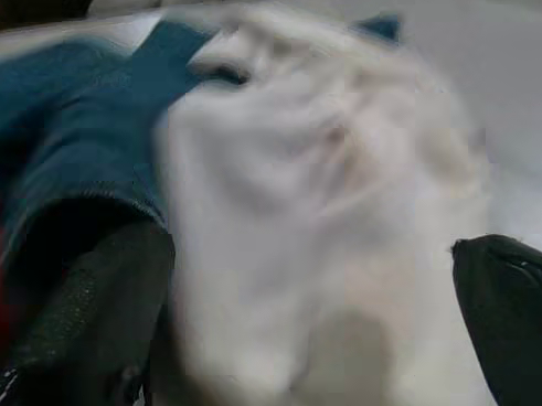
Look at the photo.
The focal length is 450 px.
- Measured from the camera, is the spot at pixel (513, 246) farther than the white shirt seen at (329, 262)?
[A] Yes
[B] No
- [B]
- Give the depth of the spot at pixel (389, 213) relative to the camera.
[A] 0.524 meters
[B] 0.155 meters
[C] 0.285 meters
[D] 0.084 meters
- [B]
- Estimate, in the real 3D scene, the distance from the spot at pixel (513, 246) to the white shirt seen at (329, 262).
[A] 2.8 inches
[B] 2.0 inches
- [A]
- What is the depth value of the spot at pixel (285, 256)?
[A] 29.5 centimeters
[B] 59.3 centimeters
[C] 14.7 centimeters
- [C]
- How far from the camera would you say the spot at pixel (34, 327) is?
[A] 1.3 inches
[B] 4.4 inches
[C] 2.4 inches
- [C]
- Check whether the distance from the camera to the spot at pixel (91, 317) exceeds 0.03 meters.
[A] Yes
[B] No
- [A]
